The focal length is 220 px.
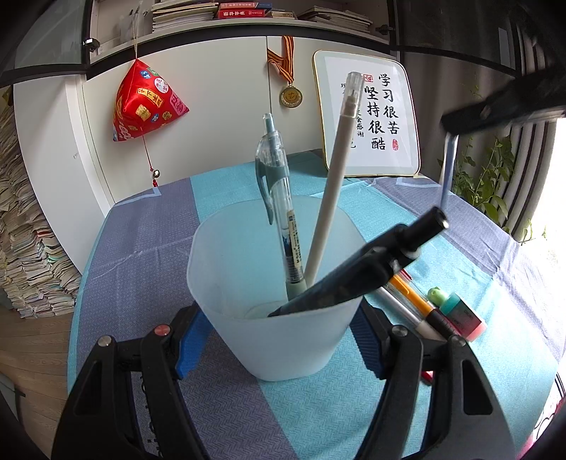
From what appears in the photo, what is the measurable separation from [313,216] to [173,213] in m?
0.23

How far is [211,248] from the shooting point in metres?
0.10

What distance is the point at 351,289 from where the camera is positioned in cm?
6.2

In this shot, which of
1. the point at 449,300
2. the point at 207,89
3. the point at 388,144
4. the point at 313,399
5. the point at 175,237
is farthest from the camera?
the point at 207,89

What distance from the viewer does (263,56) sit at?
17.29 inches

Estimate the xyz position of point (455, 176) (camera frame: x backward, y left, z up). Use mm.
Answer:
(-439, -464, 149)

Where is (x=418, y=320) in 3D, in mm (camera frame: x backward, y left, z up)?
(-135, -105, -69)

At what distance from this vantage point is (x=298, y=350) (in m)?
0.08

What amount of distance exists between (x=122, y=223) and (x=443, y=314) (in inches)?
15.82

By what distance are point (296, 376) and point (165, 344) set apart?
8.4cm

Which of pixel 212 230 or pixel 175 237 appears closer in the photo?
pixel 212 230

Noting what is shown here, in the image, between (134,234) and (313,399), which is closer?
(313,399)

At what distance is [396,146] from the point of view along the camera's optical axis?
327mm

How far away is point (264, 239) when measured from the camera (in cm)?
11.7

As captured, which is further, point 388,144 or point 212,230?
point 388,144

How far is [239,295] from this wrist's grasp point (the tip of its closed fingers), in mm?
29

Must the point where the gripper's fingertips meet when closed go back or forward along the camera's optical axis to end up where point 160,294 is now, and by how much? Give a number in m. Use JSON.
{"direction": "forward", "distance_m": 0.040}

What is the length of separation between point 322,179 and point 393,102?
0.21 meters

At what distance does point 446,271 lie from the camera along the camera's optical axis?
17.6 cm

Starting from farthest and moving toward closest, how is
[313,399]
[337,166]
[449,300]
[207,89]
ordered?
1. [207,89]
2. [449,300]
3. [313,399]
4. [337,166]

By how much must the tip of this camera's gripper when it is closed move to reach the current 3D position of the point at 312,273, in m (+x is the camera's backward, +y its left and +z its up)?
(0.024, -0.014, 0.014)

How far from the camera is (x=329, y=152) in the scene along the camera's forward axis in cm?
32.4

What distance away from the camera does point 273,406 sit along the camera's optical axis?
0.10 metres

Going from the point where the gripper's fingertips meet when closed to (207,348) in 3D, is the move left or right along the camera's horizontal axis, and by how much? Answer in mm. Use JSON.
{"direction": "left", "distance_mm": 55}

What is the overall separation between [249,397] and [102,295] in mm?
181

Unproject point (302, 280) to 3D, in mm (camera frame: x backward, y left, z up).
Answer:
(-109, -9, -25)

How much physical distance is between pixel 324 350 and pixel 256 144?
59.1 centimetres
